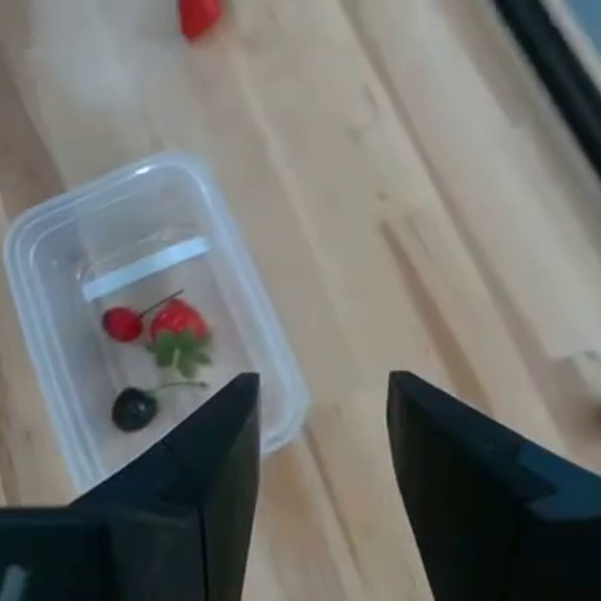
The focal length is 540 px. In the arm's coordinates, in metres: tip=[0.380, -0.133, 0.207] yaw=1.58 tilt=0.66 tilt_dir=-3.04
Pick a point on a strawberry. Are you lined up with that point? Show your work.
Strawberry: at (174, 321)
Going straight down, the gripper lands at: (325, 441)
Error right in the image: about -0.083 m
Error up in the image: about 0.065 m
Image right, in the arm's axes = (cos(yaw), sin(yaw)) = (cos(1.58), sin(1.58)) = (-0.009, 1.000)
Image up, in the arm's axes = (-sin(yaw), cos(yaw)) = (-1.000, -0.009)
Move = error right * image right + error up * image up = -0.083 * (-0.009, 1.000) + 0.065 * (-1.000, -0.009) = (-0.064, -0.084) m
Target = tip + move = (0.380, -0.133) + (-0.064, -0.084) = (0.316, -0.217) m
Distance to move = sqrt((-0.064)^2 + (-0.084)^2) = 0.106 m
Lined up (within 0.02 m)? 0.106 >= 0.02, so no
